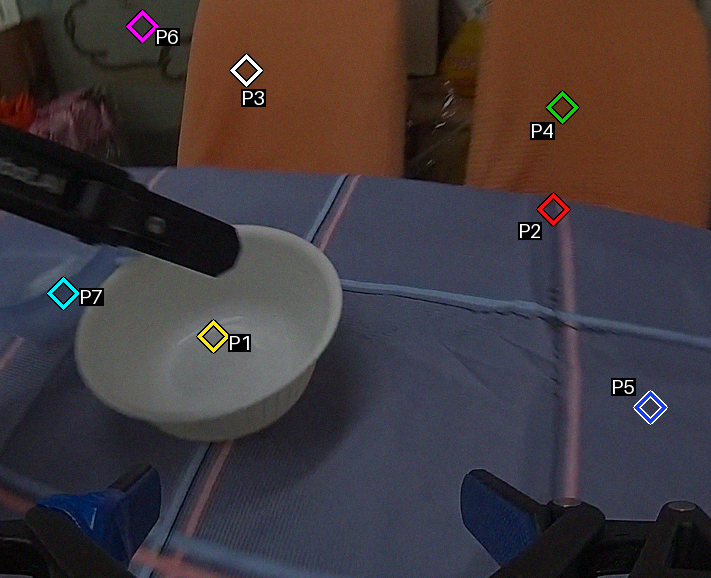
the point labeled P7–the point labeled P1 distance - 8.5 centimetres
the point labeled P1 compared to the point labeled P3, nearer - the point labeled P1
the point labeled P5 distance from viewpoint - 21.1 centimetres
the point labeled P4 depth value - 67.6 centimetres
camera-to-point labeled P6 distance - 125.6 centimetres
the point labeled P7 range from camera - 24.3 centimetres
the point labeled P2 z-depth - 33.0 centimetres
